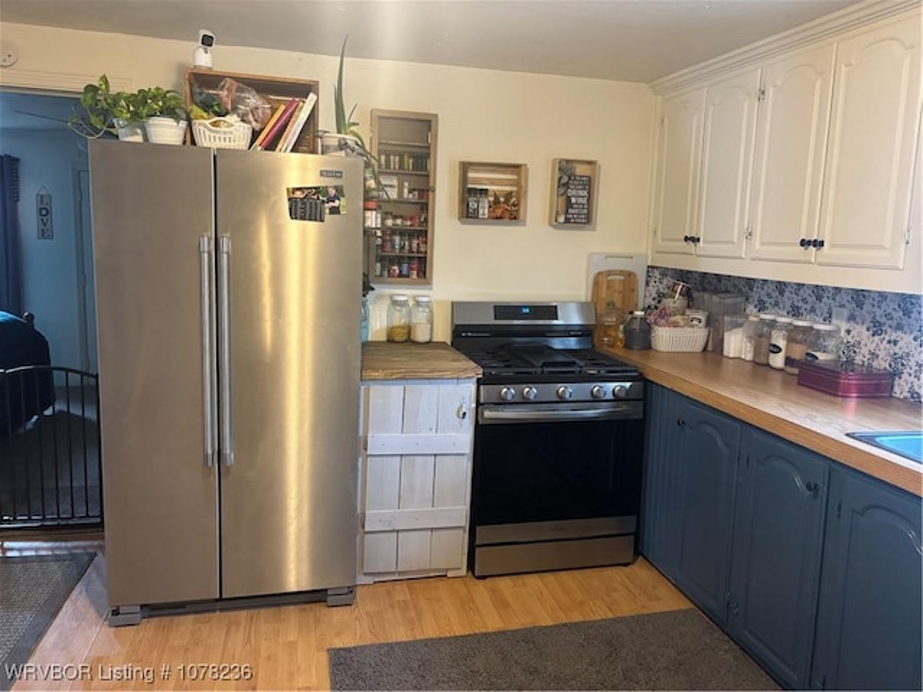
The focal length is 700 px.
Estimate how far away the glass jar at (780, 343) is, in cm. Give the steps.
Endpoints: (783, 316), (774, 368)
True size ≈ 21.7 cm
Size in the image = sqrt((783 - 774)^2 + (368 - 316)^2) = 53 px
Depth = focal length * true size / size in the image = 700 * 21.7 / 53 = 286.6 cm
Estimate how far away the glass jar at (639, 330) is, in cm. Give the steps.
Endpoints: (637, 310), (637, 350)
True size ≈ 18.7 cm
Size in the image = 350 - 310 = 40 px
Depth = focal length * true size / size in the image = 700 * 18.7 / 40 = 327.2 cm
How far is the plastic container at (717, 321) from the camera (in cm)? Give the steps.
Endpoints: (720, 292), (720, 353)
True size ≈ 29.1 cm
Size in the image = 353 - 292 = 61 px
Depth = focal length * true size / size in the image = 700 * 29.1 / 61 = 333.9 cm
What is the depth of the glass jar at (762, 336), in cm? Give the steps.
Endpoints: (767, 313), (758, 364)
True size ≈ 22.3 cm
Size in the image = sqrt((767 - 758)^2 + (364 - 313)^2) = 52 px
Depth = focal length * true size / size in the image = 700 * 22.3 / 52 = 300.2 cm
